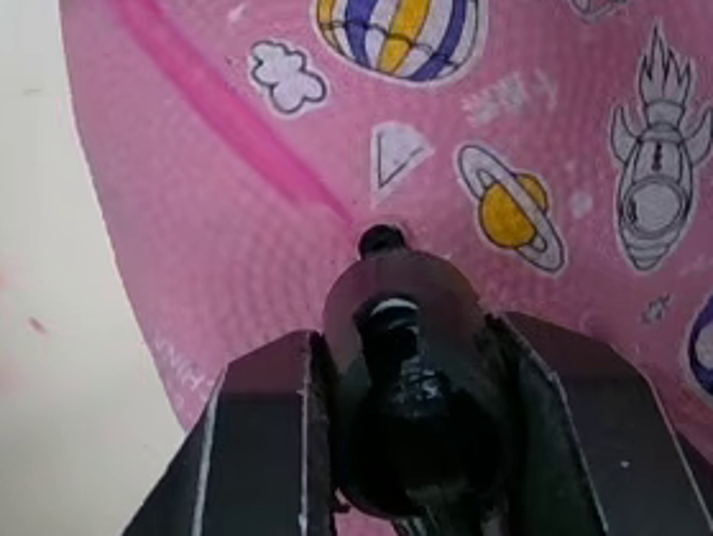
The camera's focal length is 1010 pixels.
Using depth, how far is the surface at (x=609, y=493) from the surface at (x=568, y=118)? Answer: ~6.6cm
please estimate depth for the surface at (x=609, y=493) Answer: About 6.9cm from the camera.
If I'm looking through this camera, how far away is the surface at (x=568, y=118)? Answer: The surface at (x=568, y=118) sits about 12.5cm away.
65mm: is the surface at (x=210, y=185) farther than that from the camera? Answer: Yes
